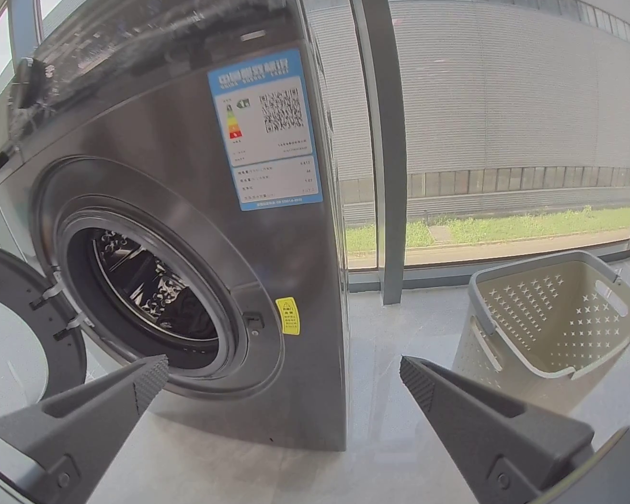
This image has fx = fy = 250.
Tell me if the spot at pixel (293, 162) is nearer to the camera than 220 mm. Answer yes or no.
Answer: yes
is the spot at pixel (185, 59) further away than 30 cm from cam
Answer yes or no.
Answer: no
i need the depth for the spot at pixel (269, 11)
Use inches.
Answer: I'd estimate 4.5 in.
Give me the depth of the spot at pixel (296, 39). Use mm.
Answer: Close to 126 mm.
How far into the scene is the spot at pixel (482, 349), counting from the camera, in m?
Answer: 0.390 m, roughly.
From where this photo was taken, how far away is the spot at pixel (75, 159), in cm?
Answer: The depth is 17.6 cm.
